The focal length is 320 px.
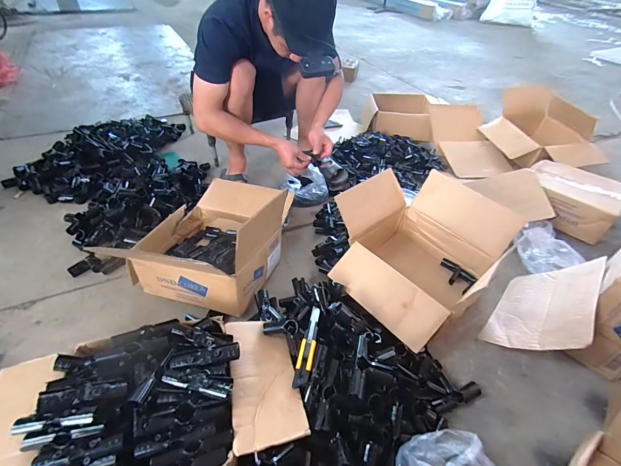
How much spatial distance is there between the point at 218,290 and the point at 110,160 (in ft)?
3.074

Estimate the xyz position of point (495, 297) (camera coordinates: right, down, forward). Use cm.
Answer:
(57.9, 20.3, 101.0)

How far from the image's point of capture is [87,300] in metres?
0.934

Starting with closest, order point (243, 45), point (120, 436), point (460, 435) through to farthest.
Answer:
point (120, 436) < point (460, 435) < point (243, 45)

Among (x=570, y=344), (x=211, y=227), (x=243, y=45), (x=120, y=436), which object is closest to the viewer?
(x=120, y=436)

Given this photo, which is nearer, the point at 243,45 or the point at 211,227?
the point at 243,45

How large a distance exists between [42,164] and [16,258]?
46.4 centimetres

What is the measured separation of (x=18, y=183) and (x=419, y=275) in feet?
5.146

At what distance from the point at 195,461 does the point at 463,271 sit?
2.905ft

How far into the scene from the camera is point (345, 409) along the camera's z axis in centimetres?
63.6

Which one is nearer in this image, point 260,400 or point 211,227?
point 260,400

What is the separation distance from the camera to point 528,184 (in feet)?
4.130

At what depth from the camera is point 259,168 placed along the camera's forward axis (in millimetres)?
1663

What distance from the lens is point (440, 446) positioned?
0.607 m

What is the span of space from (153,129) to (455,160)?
4.954ft

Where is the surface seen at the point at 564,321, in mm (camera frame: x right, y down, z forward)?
(618, 214, 786)

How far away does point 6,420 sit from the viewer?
558 mm

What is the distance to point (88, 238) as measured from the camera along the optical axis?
40.68 inches

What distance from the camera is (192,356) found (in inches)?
24.97

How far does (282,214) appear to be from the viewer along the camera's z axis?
0.986 meters

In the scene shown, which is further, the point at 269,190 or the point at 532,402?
the point at 269,190

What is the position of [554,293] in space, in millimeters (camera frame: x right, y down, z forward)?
(669, 165, 888)

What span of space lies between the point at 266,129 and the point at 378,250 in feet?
3.160
